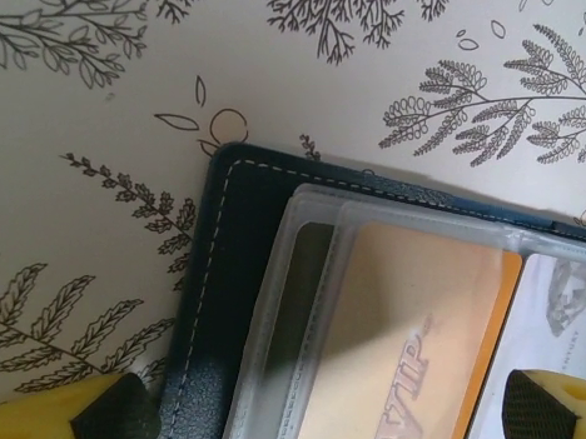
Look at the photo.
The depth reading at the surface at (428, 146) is 114 millimeters.
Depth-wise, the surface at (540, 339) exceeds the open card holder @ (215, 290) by 46 millimeters.
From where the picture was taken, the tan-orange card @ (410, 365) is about 118 millimeters away.
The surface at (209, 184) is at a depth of 92 millimeters.
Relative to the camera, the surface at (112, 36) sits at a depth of 80 millimeters.
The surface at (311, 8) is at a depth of 94 millimeters.
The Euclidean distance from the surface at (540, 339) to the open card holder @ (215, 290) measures 102 millimeters.
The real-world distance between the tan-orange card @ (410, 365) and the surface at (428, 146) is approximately 53 millimeters.
